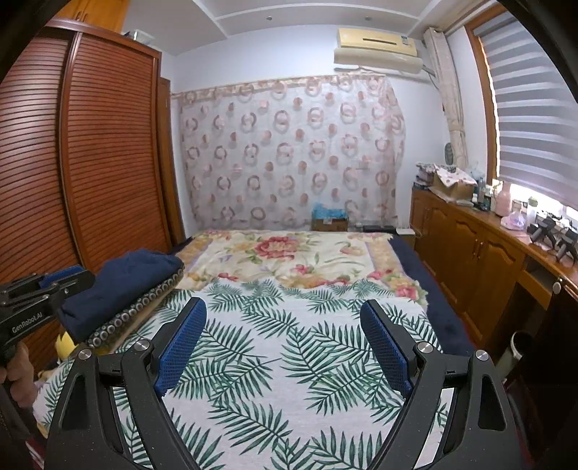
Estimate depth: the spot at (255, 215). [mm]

That's 2255 mm.

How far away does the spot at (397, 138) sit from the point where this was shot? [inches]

The spot at (397, 138) sits about 70.1 in away.

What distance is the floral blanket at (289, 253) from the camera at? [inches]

Around 50.4 in.

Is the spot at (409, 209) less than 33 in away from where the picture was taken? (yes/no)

No

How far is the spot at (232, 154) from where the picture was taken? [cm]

205.5 cm or so.

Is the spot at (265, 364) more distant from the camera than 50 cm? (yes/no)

No

